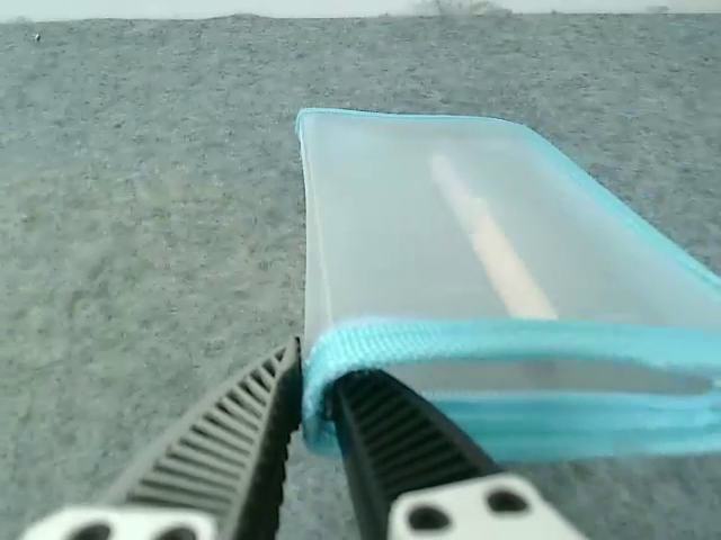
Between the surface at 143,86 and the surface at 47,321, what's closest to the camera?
The surface at 47,321 is closer to the camera.

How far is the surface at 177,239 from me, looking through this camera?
Roughly 228 millimetres.

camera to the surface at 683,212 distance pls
I'd estimate 241 millimetres.

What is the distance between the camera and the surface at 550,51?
308 millimetres.

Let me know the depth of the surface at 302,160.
Its depth is about 251 millimetres.

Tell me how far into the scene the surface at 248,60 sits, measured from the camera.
About 300 millimetres from the camera.

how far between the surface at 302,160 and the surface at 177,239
It's about 71 millimetres.

